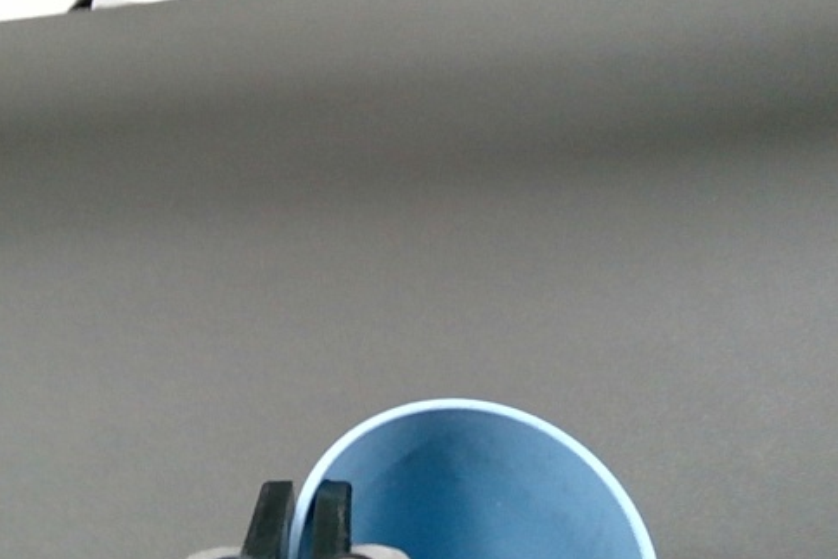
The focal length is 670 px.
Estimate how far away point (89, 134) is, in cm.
40.1
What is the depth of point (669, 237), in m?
0.360
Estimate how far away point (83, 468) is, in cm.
29.7
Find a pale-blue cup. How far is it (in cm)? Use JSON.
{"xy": [461, 481], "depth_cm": 18.0}
